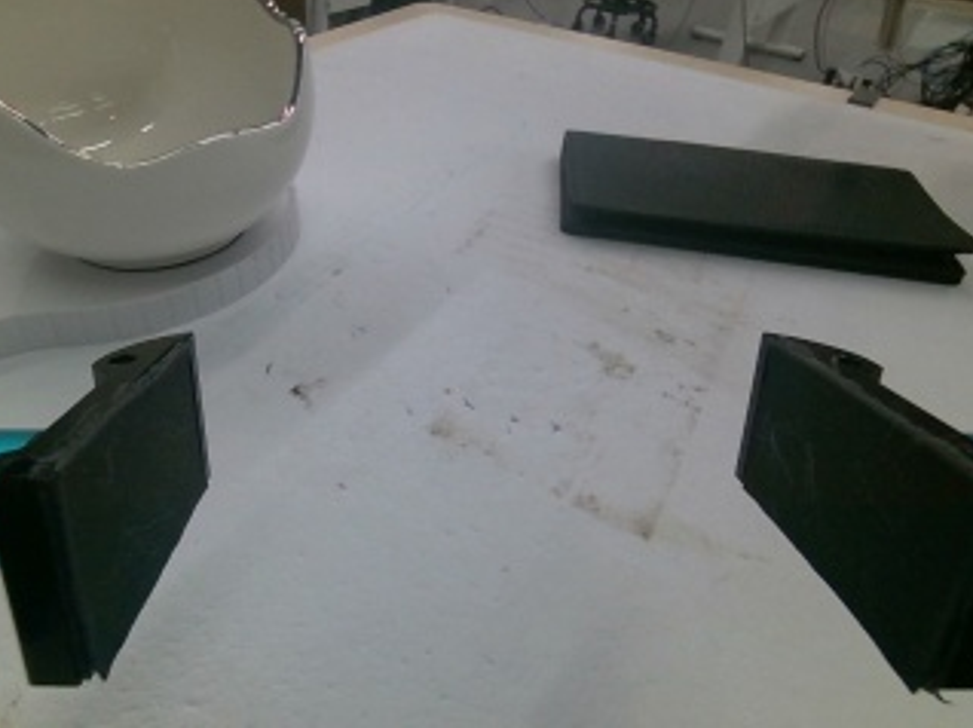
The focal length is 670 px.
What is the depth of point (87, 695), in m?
0.15
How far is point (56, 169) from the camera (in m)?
0.20
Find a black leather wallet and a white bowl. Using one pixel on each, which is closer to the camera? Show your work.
Black leather wallet: pixel (787, 209), depth ≈ 31.9 cm
White bowl: pixel (114, 108), depth ≈ 28.3 cm
Comparison: 28.3 < 31.9
Closer to the camera: white bowl
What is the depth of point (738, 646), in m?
0.17
